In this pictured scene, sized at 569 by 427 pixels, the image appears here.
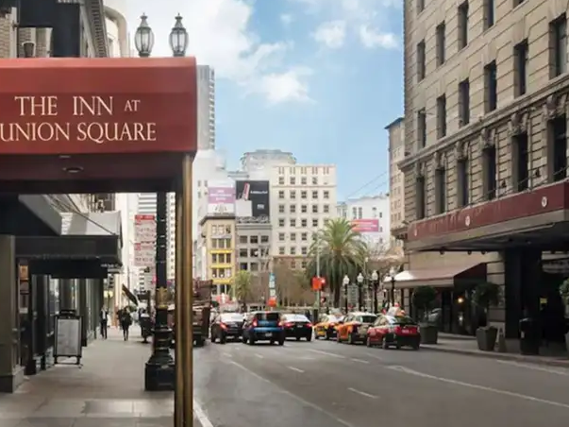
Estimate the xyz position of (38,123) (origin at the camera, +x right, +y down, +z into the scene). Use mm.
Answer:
(-1869, -685, 6750)

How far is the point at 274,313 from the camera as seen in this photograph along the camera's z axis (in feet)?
146

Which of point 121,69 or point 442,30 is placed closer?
point 121,69

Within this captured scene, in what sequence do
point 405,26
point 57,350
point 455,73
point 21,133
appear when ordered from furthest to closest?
1. point 405,26
2. point 455,73
3. point 57,350
4. point 21,133

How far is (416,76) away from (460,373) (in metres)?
30.7

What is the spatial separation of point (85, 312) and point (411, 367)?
886 inches

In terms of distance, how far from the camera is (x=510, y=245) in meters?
38.5

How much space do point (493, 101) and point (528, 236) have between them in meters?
10.6

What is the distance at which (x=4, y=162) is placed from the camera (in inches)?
291

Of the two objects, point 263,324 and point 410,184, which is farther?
point 410,184

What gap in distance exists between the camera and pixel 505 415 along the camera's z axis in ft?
49.4

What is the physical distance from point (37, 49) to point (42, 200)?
16.0 m

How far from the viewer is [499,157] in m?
40.8

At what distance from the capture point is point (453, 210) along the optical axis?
152 ft

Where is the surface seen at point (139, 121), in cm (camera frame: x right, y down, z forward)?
(-111, -70, 685)

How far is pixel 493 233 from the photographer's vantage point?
33.2 m

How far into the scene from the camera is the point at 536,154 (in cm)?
3722

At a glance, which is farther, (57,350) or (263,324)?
(263,324)

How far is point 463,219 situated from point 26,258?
67.4ft

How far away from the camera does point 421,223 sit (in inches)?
1642

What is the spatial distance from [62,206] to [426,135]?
27.5 m

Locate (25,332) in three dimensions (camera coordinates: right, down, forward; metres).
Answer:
(-6.54, 2.98, 22.20)

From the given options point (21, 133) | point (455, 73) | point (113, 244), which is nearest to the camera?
point (21, 133)
